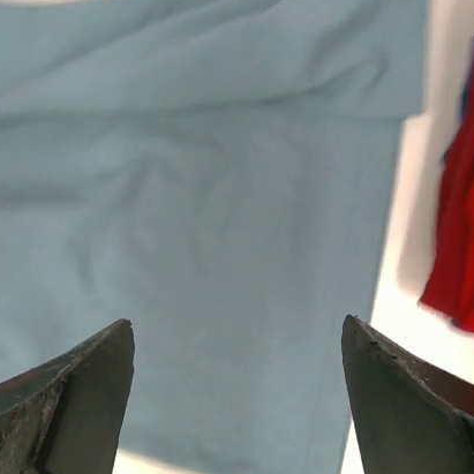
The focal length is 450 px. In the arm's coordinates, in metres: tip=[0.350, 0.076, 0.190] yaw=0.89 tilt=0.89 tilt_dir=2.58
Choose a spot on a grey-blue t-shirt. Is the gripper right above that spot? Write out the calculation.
Grey-blue t-shirt: at (148, 217)
Spot straight below the gripper: (278, 297)
Offset right in the image ≈ -0.096 m
Offset up in the image ≈ 0.057 m
Image right, in the arm's axes = (cos(yaw), sin(yaw)) = (cos(0.89), sin(0.89)) = (0.629, 0.777)
Image up, in the arm's axes = (-sin(yaw), cos(yaw)) = (-0.777, 0.629)
Move = offset right × image right + offset up × image up = -0.096 × (0.629, 0.777) + 0.057 × (-0.777, 0.629) = (-0.105, -0.039) m
Target = tip + move = (0.350, 0.076) + (-0.105, -0.039) = (0.245, 0.037) m
Distance to move = √((-0.105)² + (-0.039)²) = 0.112 m
Lined up (within 0.02 m)? 0.112 ≥ 0.02, so no
